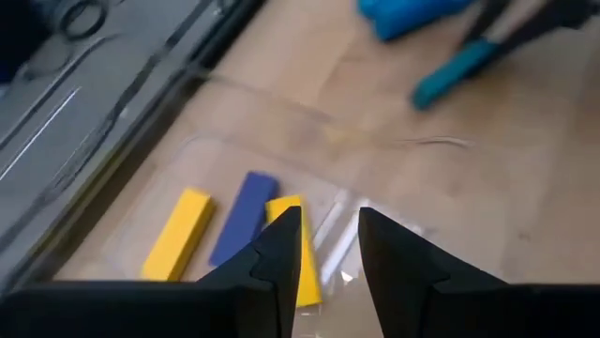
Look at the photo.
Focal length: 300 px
Query: Quick one: left or right to back the gripper off from the yellow bar block seen at (170,256)?
Result: right
Query: To widen the gripper's gap from the blue bar block seen at (247,220), is a move to the left or to the right needed?
Result: right
Query: Which way in the image should the gripper move, vertically, to close in on the yellow bar block seen at (170,256)? Reply with up or down.
Result: down
